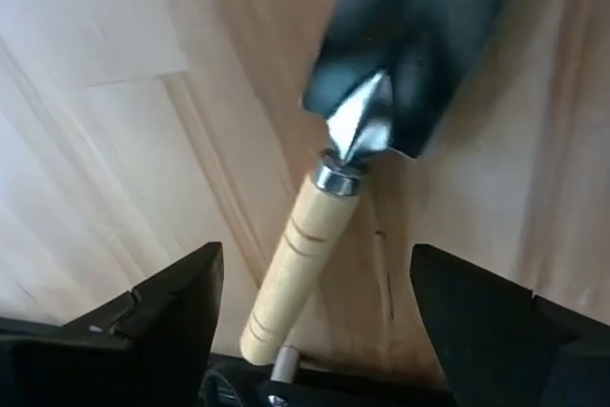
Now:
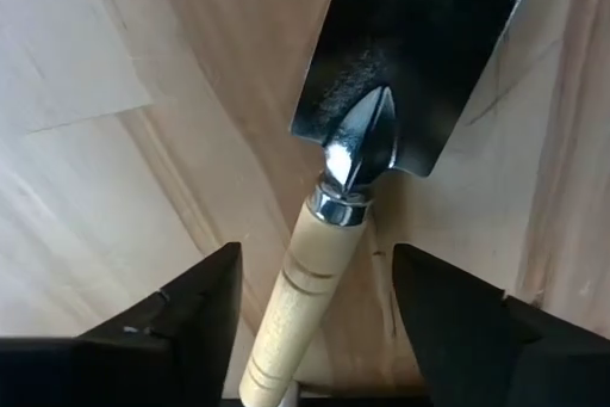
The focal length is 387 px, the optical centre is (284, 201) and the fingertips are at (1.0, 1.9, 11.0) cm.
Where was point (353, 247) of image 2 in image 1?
[348, 216]
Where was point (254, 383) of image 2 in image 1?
[252, 335]
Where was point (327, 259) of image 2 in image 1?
[323, 225]
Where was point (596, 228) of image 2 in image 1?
[592, 234]
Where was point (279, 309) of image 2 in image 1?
[278, 267]
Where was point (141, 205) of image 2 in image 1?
[174, 160]
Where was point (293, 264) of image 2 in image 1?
[293, 227]
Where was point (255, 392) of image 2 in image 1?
[252, 342]
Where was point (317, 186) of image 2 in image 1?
[320, 159]
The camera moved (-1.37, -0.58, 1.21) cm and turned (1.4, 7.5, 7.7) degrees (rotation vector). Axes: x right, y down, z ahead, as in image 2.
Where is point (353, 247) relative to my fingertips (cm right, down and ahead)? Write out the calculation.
Same point in image 1: (348, 216)
Lens distortion: small
With the camera's turn undone = (348, 216) rotated by (-1.4, -7.5, -7.7) degrees = (299, 220)
Parallax in x = 299 - 353 = -54 px
Pixels from centre = 299 - 284 = 15 px
Depth = (focal length * move right - pixels from centre * move ahead) / parallax = (387 * (-1.37) - 15 * 1.21) / (-54) = (-530.19 - 18.15) / (-54) = -548.34 / (-54) = 10.2 cm
Right of the camera = (x - centre x) * depth / focal length = (353 - 284) * 10.2 / 387 = 1.8 cm
Down from the camera = (y - centre y) * depth / focal length = (247 - 201) * 10.2 / 387 = 1.2 cm
Offset = (right, down, depth) - fingertips = (1.8, 1.2, 10.2) - (1.0, 1.9, 11.0) = (0.8, -0.7, -0.8) cm
Between the fingers? yes
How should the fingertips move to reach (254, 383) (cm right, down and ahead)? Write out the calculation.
Same point in image 1: (252, 335)
Lens distortion: small
With the camera's turn undone = (252, 335) rotated by (-1.4, -7.5, -7.7) degrees = (219, 355)
Parallax in x = 219 - 254 = -35 px
Pixels from centre = 219 - 284 = -65 px
Depth = (focal length * move right - pixels from centre * move ahead) / parallax = (387 * (-1.37) - (-65) * 1.21) / (-35) = (-530.19 - (-78.65)) / (-35) = -451.54 / (-35) = 12.9 cm
Right of the camera = (x - centre x) * depth / focal length = (254 - 284) * 12.9 / 387 = -1.0 cm
Down from the camera = (y - centre y) * depth / focal length = (383 - 201) * 12.9 / 387 = 6.1 cm
Offset = (right, down, depth) - fingertips = (-1.0, 6.1, 12.9) - (1.0, 1.9, 11.0) = (-2.0, 4.2, 1.9) cm
Between the fingers? no
